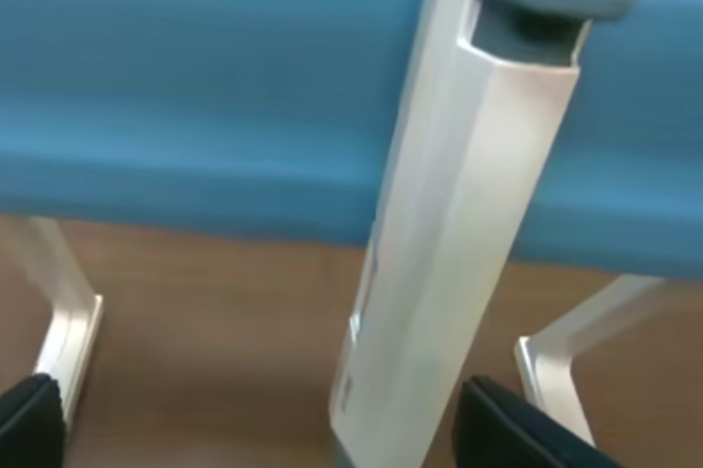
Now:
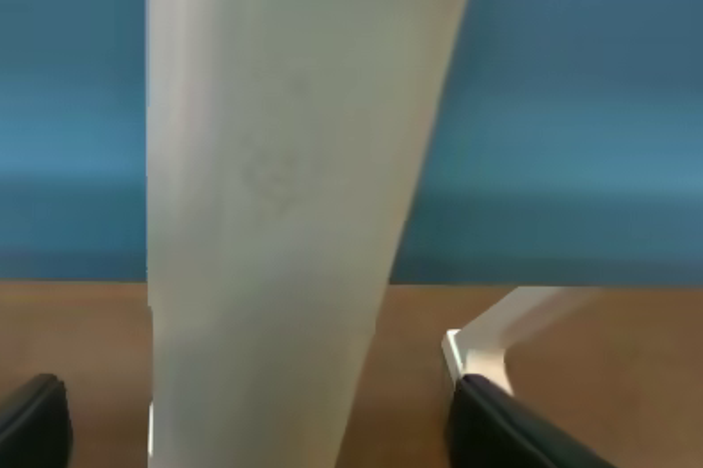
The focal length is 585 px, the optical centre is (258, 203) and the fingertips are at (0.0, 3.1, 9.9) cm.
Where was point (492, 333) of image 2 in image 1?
[560, 341]
